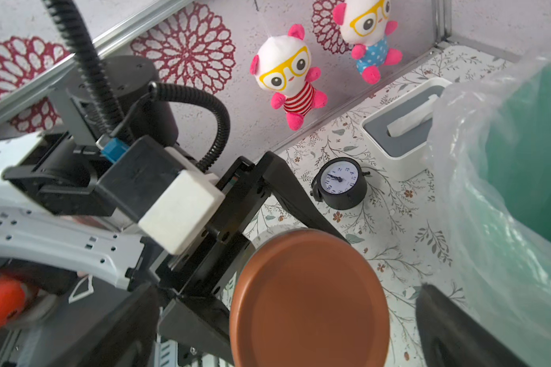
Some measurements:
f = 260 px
The true width of the clock at pixel (339, 184) is 9.5 cm.
The estimated distance from the brown lid at pixel (310, 307) to the clock at pixel (339, 184) is 35.9 cm.
Out of the clock at pixel (339, 184) and the brown lid at pixel (310, 307), the one further from the camera is the clock.
